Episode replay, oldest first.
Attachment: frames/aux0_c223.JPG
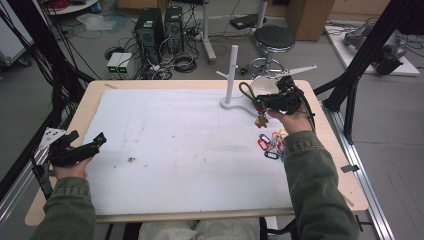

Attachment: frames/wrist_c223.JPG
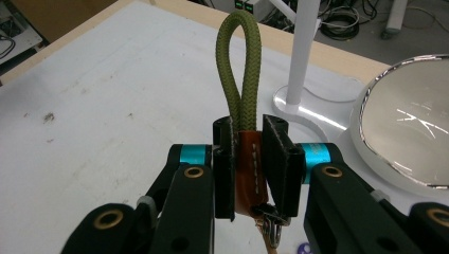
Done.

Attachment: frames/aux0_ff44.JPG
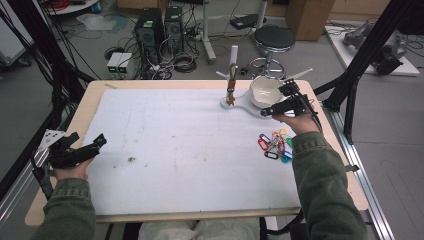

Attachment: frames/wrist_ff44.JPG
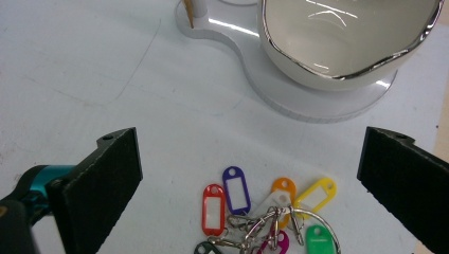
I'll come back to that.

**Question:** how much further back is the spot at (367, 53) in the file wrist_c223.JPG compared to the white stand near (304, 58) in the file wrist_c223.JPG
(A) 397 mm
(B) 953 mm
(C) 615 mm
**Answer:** (B) 953 mm

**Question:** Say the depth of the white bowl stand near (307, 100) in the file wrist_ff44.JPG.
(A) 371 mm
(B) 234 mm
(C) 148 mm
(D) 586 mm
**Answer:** (B) 234 mm

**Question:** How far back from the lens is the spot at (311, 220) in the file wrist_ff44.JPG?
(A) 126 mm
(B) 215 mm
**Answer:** (B) 215 mm

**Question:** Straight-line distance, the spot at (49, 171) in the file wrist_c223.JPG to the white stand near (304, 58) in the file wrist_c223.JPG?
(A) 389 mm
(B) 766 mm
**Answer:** (A) 389 mm

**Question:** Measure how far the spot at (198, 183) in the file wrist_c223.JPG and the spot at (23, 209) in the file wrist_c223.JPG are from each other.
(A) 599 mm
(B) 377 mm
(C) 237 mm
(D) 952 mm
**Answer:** (B) 377 mm

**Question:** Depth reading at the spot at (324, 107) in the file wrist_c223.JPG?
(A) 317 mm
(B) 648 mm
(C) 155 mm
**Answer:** (A) 317 mm

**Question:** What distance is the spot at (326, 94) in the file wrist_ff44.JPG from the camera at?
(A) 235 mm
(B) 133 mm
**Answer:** (A) 235 mm

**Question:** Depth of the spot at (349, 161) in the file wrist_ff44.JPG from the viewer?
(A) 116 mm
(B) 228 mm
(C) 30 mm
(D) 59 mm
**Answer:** (B) 228 mm

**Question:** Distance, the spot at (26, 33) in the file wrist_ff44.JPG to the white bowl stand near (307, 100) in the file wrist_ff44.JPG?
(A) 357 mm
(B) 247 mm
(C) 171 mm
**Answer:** (A) 357 mm

